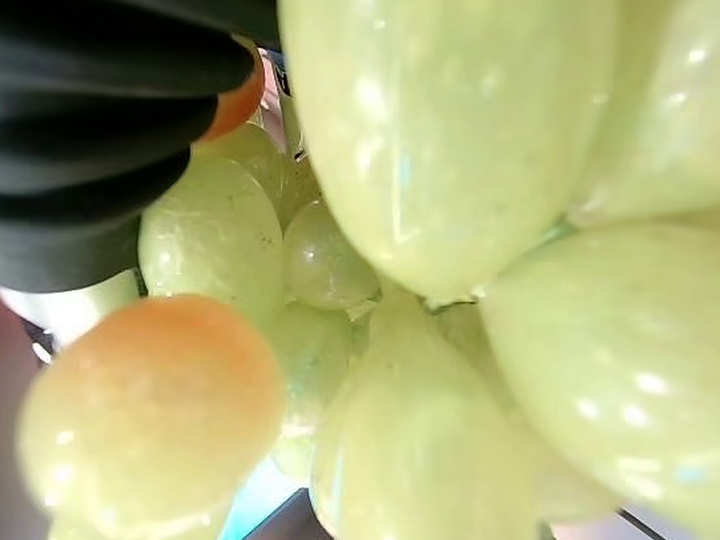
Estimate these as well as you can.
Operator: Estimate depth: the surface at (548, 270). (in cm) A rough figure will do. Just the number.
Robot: 6
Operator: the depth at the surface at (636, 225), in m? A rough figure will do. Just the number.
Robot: 0.06
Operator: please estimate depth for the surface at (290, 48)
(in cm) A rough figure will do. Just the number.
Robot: 5
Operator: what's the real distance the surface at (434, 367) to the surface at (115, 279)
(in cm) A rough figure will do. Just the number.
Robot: 6
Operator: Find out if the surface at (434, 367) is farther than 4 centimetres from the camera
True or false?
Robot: true
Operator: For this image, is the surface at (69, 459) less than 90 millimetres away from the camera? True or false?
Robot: true
